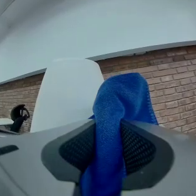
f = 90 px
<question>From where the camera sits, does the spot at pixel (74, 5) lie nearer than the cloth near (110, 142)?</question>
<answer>no</answer>
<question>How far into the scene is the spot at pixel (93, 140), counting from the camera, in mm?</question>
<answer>112</answer>
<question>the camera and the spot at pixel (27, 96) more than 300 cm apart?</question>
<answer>no</answer>
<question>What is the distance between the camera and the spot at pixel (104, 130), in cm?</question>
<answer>10.6</answer>
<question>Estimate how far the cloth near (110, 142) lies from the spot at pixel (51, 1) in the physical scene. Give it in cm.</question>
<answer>238.3</answer>
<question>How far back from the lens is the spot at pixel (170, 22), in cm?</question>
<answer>56.4</answer>
